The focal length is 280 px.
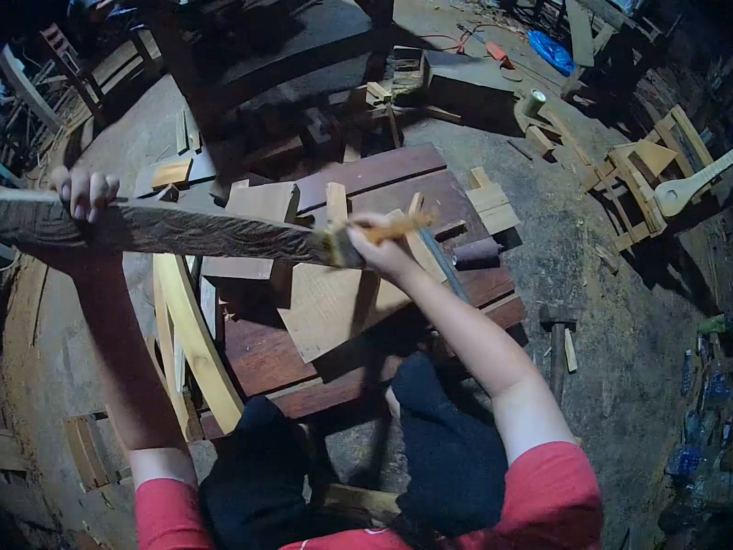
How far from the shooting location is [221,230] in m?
0.246

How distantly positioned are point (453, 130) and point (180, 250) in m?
0.891

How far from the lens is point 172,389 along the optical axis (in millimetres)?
483

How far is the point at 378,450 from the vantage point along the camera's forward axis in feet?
1.867

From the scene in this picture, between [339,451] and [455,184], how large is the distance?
2.351ft

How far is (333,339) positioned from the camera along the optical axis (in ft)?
1.612

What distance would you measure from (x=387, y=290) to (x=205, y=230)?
34.8 centimetres

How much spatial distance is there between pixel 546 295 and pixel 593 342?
245 mm

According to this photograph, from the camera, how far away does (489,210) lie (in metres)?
0.689

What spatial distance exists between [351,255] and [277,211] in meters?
0.229

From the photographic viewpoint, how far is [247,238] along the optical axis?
276 millimetres

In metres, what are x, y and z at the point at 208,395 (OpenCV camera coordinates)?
(-0.309, 0.234, 0.449)

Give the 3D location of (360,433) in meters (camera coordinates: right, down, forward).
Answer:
(-0.015, 0.373, 0.585)

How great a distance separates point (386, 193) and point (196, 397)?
66.5cm

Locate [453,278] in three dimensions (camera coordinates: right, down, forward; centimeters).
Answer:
(18.8, 0.7, 58.6)

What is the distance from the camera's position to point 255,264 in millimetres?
478

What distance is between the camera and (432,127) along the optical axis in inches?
32.22

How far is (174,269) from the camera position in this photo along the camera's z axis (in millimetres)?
513
